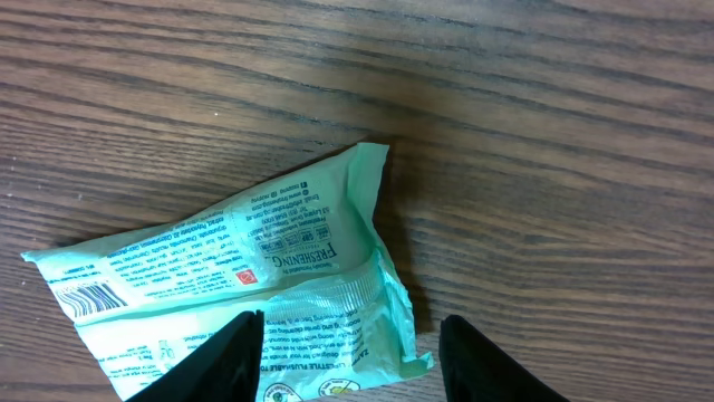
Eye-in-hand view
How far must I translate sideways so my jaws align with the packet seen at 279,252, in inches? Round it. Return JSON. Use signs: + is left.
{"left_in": 1}
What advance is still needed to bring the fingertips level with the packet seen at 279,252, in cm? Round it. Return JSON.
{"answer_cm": 2}
